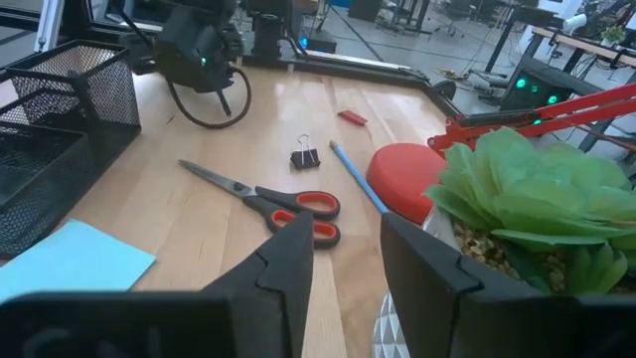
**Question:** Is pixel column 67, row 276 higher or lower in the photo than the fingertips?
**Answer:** In the photo, pixel column 67, row 276 appears lower than the fingertips.

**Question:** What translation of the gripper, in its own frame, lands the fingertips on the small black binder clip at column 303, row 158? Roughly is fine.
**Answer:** Move 3 cm to the left, 6 cm down and 28 cm forward.

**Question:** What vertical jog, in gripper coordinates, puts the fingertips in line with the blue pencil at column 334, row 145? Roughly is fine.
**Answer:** The up/down move of the end effector in its own frame that lines it up with the blue pencil at column 334, row 145 is 6 cm down.

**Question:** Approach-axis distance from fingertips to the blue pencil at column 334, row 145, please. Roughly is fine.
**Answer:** The blue pencil at column 334, row 145: 33 cm.

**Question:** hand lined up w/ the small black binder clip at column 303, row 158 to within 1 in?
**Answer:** No

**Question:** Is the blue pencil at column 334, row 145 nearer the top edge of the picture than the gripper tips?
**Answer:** Yes.

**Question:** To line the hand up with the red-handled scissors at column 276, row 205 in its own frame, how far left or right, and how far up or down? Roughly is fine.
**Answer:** Aligning the claw with the red-handled scissors at column 276, row 205 in gripper coordinates takes 5 cm to the left and 8 cm down.

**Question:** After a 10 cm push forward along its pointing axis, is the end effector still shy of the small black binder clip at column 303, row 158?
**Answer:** Yes

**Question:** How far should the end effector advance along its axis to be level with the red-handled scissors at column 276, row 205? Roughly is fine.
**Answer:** That'd be 19 cm.

